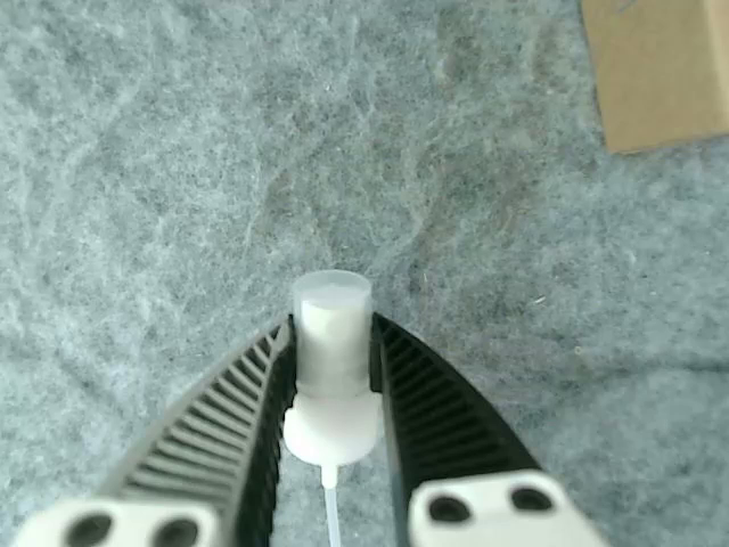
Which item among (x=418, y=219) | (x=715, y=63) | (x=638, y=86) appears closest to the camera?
(x=715, y=63)

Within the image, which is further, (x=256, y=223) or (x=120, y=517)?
(x=256, y=223)

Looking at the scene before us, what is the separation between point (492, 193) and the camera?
0.157 metres

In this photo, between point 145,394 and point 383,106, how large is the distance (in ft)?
0.386

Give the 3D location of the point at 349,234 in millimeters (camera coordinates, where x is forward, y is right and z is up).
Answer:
(159, -5, 13)

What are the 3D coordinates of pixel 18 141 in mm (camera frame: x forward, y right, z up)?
(162, -109, 42)

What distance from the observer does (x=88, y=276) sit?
0.163 metres

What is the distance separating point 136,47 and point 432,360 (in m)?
0.131

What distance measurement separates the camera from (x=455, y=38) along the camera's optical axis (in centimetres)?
15.4

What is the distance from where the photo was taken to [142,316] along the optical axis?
16.3 cm

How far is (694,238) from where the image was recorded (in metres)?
0.156

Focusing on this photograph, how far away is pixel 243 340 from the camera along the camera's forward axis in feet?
0.532

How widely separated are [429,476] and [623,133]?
4.31 inches

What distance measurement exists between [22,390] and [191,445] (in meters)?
0.113

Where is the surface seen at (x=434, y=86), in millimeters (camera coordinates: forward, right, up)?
(155, 21, 57)

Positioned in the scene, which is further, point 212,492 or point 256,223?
point 256,223

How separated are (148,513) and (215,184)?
0.109m

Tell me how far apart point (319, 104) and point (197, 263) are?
62 mm

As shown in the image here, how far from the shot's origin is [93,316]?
0.538 ft

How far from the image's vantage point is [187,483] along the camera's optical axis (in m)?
0.081

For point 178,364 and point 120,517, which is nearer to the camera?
point 120,517

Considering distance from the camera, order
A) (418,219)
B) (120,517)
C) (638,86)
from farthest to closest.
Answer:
(418,219) > (638,86) > (120,517)

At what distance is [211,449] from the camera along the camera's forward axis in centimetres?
8.8
